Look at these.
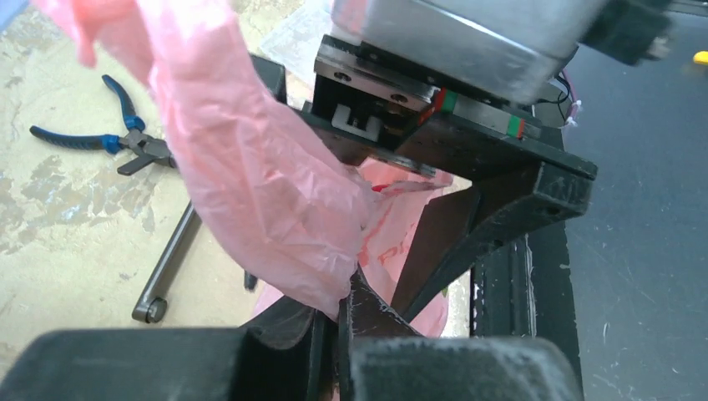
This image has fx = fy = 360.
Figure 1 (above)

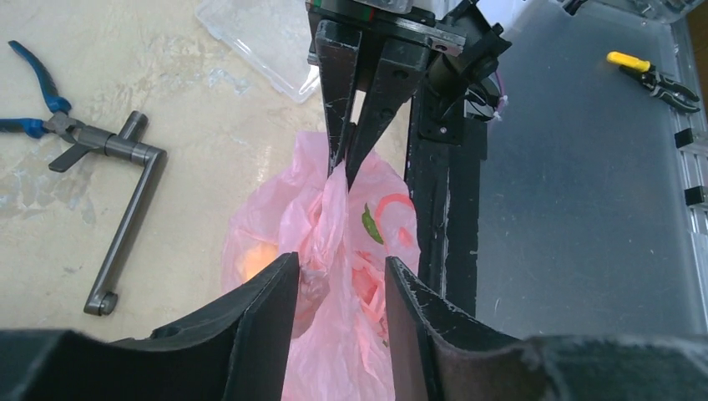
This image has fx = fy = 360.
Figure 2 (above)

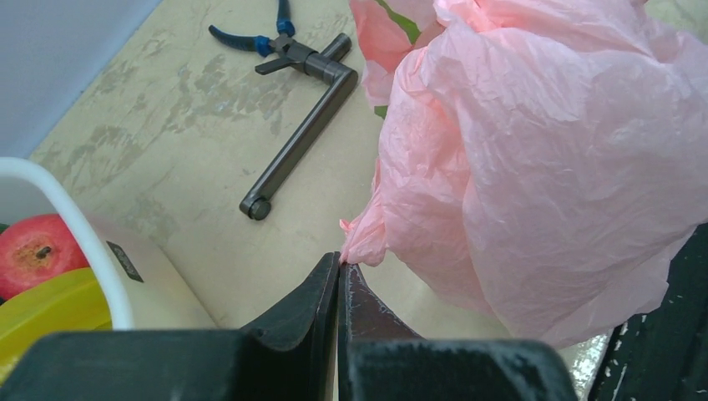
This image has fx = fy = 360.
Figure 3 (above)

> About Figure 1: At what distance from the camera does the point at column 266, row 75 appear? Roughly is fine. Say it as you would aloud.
Eleven centimetres.
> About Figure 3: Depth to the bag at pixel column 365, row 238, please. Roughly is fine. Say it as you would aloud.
Thirteen centimetres.
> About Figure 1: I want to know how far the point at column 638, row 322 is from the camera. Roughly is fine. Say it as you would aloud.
Thirty-nine centimetres.
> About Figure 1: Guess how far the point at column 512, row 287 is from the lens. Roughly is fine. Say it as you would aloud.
Forty centimetres.
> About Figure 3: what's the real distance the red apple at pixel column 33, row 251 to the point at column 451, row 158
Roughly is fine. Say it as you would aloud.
Thirty-one centimetres.
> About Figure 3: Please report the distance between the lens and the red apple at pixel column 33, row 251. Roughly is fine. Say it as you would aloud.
Twenty-six centimetres.
